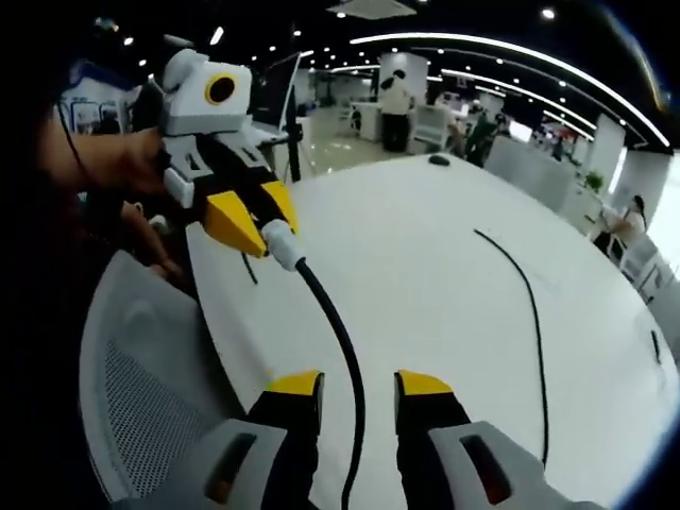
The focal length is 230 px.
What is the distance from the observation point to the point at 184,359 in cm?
21.1

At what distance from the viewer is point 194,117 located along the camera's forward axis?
10.9cm

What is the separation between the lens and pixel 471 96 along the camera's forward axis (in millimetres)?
2438

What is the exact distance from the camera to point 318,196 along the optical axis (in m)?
0.557

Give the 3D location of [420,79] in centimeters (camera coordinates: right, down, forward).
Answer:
(168.9, -445.9, 384.3)

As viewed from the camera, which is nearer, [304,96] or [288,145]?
[288,145]

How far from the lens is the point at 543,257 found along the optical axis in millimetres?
433

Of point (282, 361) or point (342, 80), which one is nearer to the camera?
point (282, 361)

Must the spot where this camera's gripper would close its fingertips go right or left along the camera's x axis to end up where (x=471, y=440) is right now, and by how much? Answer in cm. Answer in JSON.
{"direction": "right", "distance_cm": 3.3}

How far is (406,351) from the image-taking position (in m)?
0.272

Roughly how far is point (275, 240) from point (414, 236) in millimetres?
377

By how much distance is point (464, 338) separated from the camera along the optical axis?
0.930ft

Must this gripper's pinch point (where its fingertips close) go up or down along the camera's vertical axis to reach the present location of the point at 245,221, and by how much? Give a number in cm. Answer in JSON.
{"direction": "up", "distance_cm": 8.6}

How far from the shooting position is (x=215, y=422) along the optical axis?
181mm

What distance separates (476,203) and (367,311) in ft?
1.738

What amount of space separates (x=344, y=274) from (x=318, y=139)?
14.016 ft

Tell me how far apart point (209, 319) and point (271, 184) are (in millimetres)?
249

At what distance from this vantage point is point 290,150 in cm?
68.7

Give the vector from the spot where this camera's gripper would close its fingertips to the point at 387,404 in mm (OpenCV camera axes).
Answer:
(39, 99, 95)

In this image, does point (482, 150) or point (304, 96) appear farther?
point (304, 96)

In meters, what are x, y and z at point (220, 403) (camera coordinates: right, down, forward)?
(-0.160, 0.172, 0.205)

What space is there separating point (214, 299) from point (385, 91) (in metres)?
3.662

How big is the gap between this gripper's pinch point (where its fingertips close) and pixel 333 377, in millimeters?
140

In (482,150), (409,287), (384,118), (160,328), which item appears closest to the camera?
(160,328)

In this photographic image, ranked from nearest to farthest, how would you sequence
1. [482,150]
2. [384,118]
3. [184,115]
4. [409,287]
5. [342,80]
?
[184,115]
[409,287]
[482,150]
[384,118]
[342,80]

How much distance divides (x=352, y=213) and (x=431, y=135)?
2761mm

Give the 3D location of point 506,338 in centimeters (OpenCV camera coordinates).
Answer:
(24.6, 11.7, 27.8)
